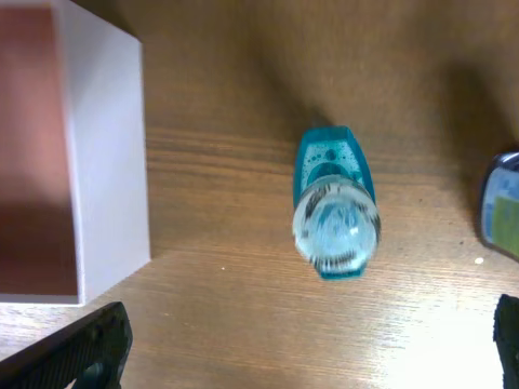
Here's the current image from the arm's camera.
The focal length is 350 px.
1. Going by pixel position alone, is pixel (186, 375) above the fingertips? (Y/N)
N
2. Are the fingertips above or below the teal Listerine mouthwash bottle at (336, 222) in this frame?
below
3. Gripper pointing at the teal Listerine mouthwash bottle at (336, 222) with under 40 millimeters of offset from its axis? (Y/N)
Y
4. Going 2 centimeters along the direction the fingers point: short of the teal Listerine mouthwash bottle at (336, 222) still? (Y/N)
Y
